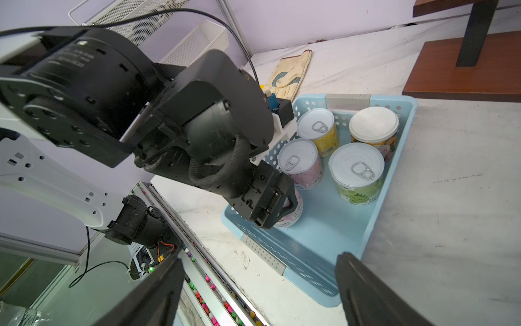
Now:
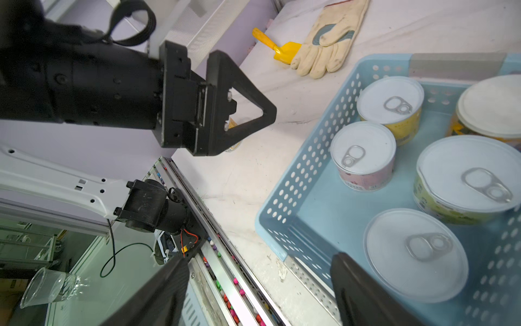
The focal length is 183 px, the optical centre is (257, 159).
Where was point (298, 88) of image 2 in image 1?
hidden
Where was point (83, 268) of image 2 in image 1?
[45, 302]
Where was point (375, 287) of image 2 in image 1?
on the gripper
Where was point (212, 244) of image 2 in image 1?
[187, 252]
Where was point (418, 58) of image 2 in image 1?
[329, 96]
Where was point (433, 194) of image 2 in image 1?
[337, 180]
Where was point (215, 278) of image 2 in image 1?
[189, 280]
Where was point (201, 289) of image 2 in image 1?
hidden
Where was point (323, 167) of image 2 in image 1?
hidden
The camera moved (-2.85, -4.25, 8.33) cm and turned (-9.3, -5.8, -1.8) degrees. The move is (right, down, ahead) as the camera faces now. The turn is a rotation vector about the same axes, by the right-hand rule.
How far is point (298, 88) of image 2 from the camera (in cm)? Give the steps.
Match in image 1: hidden, so can't triangulate
Estimated depth ≈ 45.2 cm
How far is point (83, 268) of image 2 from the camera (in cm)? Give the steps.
Match in image 1: (45, 302)
Lens distortion: small, but non-square pixels can throw off triangulation
Estimated depth ≈ 60.4 cm
